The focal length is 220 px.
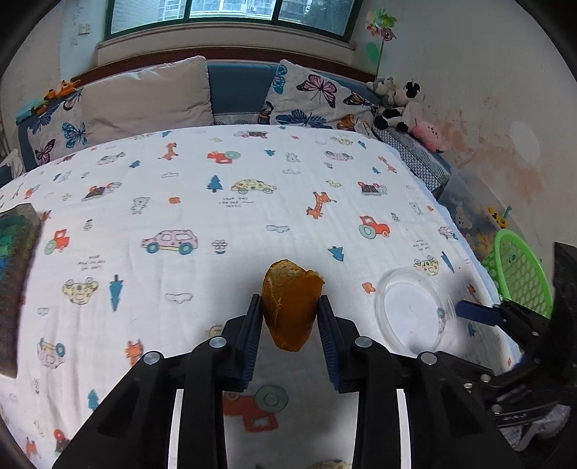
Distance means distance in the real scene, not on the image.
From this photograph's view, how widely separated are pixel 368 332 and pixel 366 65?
6.021 ft

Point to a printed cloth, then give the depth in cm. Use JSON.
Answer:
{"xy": [216, 217], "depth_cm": 21.1}

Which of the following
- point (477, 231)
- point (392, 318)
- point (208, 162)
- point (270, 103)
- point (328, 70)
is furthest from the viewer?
point (328, 70)

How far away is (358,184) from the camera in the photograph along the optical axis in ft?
0.984

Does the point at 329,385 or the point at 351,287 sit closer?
the point at 329,385

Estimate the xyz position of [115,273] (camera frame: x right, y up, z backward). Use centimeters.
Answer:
(-15.0, -2.4, -15.1)

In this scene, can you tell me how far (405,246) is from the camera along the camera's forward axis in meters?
0.240

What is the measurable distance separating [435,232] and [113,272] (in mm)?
394

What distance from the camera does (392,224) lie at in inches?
10.24

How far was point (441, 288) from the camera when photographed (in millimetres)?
211

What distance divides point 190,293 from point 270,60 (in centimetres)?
136.4

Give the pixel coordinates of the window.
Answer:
(231, 15)

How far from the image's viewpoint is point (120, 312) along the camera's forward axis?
13.4 centimetres

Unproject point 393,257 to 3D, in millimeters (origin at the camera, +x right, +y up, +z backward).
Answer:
(116, -13, -225)

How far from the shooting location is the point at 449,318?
187 millimetres

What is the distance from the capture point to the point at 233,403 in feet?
0.381

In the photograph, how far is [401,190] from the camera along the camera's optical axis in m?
0.322

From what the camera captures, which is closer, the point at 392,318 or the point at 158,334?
the point at 158,334

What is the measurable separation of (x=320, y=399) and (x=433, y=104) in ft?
4.697

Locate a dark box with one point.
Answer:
(15, 273)
